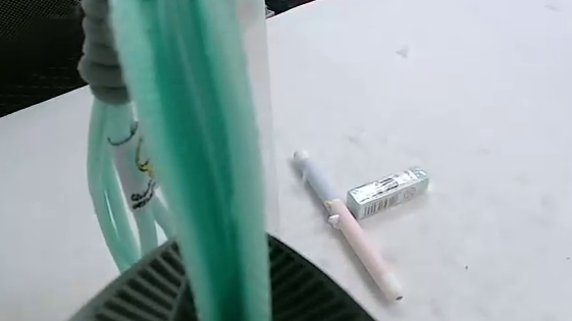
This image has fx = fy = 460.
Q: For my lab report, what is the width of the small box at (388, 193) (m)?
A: 0.021 m
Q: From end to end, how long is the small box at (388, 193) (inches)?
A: 2.4 in
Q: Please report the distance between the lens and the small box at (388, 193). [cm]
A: 32.2 cm
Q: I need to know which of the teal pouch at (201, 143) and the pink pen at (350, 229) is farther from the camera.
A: The pink pen
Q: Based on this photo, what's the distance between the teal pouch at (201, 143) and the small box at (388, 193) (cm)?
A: 25.9 cm
